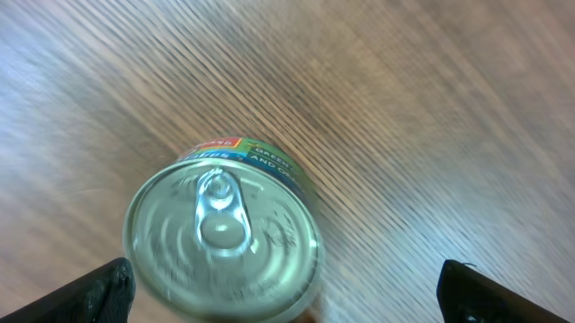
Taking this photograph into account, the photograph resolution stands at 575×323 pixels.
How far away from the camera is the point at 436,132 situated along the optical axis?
0.433ft

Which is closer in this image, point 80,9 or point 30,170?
point 80,9

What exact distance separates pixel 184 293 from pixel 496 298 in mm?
111

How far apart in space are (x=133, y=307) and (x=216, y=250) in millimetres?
93

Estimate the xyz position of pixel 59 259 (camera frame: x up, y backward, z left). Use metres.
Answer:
(-0.052, -0.168, 0.123)

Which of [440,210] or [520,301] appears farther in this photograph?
[440,210]

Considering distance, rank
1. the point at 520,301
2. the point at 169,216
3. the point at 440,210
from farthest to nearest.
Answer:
the point at 440,210, the point at 169,216, the point at 520,301

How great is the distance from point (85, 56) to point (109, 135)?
3.4cm

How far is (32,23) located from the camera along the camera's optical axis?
12.7 centimetres

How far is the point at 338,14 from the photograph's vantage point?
119 mm

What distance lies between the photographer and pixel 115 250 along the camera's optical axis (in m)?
0.164

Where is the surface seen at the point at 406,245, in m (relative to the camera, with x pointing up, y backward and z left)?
(-0.040, -0.151, -0.057)

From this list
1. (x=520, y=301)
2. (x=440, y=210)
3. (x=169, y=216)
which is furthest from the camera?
(x=440, y=210)

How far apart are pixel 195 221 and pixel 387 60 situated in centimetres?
9.6

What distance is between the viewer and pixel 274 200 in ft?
0.370

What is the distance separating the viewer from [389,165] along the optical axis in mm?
138

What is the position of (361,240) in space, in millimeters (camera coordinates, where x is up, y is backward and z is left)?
(-38, -152, -36)

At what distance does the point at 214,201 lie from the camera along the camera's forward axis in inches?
4.54

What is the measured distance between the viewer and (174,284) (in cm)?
13.0

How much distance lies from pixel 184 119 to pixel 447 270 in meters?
0.113

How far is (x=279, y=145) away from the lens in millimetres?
138

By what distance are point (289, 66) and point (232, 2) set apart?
0.032 meters
